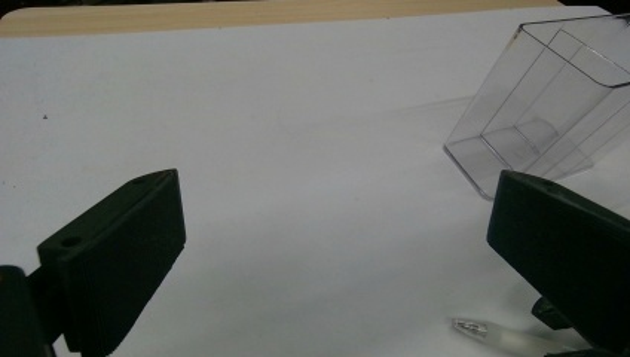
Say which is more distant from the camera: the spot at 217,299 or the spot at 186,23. The spot at 186,23
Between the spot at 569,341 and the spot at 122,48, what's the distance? About 0.39 m
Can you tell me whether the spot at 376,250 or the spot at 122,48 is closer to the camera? The spot at 376,250
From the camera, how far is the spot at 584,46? About 0.19 m
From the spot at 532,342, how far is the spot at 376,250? About 0.10 m
